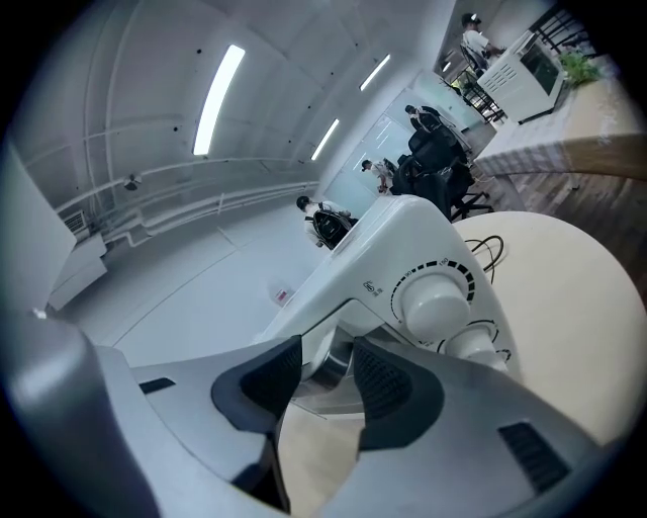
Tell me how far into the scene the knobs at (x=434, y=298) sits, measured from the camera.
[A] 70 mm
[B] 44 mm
A
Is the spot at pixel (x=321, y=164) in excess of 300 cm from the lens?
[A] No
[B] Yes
B
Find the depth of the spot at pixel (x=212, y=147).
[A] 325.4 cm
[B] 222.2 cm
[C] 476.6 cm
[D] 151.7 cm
B
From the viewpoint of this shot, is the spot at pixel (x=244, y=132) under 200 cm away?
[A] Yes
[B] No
B
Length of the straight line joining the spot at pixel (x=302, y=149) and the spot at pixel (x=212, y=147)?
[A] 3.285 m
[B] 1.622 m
A
